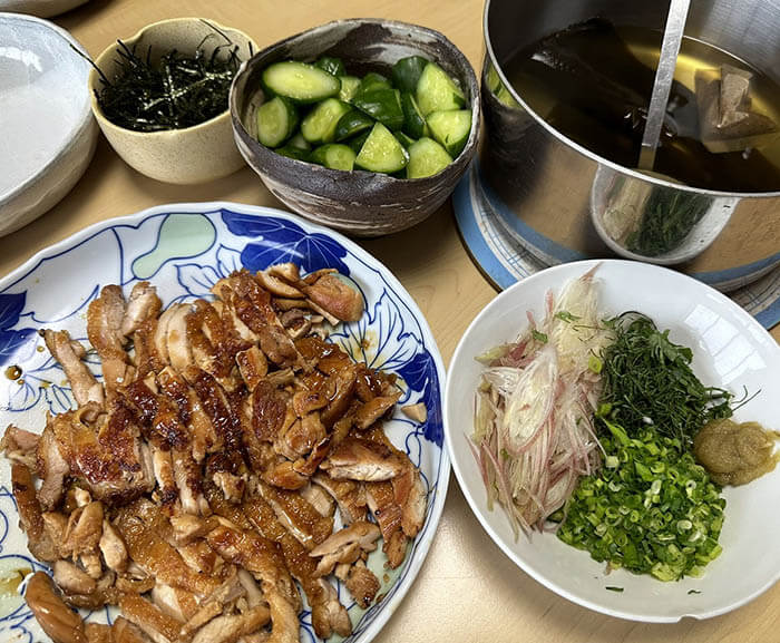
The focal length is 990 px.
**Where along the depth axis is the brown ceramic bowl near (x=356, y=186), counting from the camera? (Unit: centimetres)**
52.5

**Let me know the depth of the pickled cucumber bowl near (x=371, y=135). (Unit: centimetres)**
55.5

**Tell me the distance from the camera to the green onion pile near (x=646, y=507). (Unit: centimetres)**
49.5

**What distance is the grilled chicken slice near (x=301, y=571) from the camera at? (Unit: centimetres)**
50.5

